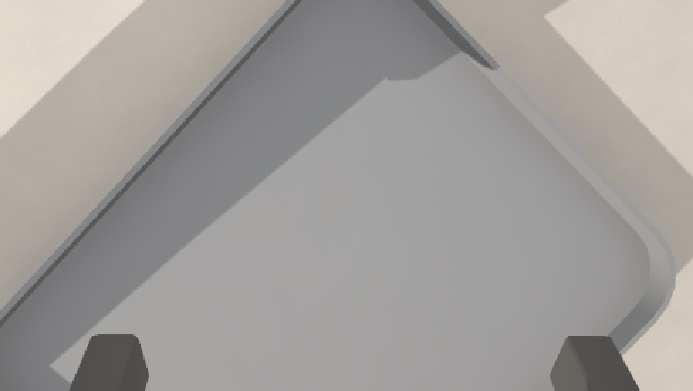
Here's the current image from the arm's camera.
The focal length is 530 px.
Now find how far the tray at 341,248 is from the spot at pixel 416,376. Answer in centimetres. 6.0 centimetres
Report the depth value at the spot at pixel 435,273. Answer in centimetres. 20.9 centimetres
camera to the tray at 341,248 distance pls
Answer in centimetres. 20.4 centimetres
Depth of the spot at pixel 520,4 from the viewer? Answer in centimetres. 20.5 centimetres
